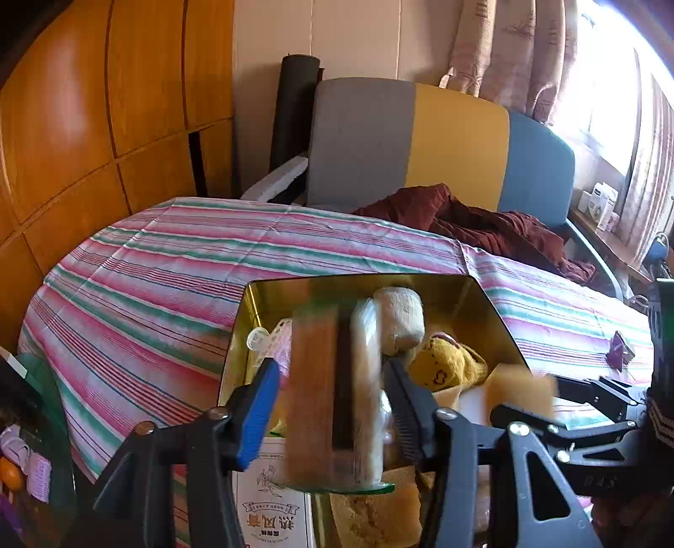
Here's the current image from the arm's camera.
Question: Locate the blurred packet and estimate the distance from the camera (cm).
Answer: (337, 396), 10.1 cm

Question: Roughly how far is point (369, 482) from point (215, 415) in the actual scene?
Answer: around 6.3 cm

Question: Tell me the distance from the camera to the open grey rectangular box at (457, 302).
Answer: I don't see any open grey rectangular box in this image.

